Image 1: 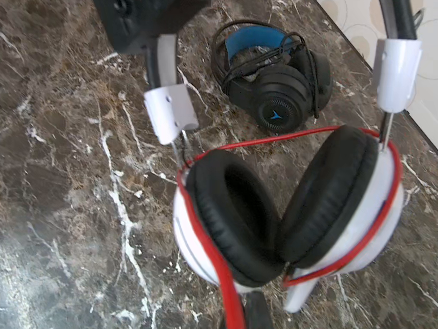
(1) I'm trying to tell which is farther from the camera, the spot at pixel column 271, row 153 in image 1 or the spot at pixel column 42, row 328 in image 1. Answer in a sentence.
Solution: Of the pair the spot at pixel column 271, row 153 in image 1 and the spot at pixel column 42, row 328 in image 1, the one farther out is the spot at pixel column 271, row 153 in image 1.
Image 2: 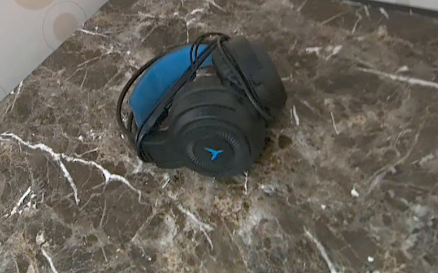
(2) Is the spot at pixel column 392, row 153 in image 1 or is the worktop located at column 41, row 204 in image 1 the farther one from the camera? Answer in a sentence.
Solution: For the spot at pixel column 392, row 153 in image 1 versus the worktop located at column 41, row 204 in image 1, the deeper object is the worktop located at column 41, row 204 in image 1.
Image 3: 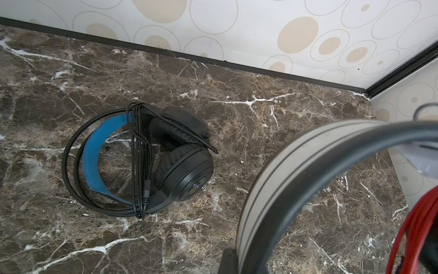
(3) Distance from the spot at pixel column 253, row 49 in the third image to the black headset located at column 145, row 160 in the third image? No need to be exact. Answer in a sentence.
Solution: From the black headset located at column 145, row 160 in the third image to the spot at pixel column 253, row 49 in the third image it is 39 cm.
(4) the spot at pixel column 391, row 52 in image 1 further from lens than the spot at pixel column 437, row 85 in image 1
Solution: nope
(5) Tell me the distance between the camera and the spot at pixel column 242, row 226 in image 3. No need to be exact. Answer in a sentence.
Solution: Measured from the camera, the spot at pixel column 242, row 226 in image 3 is 8 cm away.
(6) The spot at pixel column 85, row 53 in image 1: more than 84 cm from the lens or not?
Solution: nope
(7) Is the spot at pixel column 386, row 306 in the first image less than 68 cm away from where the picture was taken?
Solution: yep
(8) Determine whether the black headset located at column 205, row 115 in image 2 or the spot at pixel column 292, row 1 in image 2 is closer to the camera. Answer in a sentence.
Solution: Checking the black headset located at column 205, row 115 in image 2 against the spot at pixel column 292, row 1 in image 2, the one with less depth is the black headset located at column 205, row 115 in image 2.
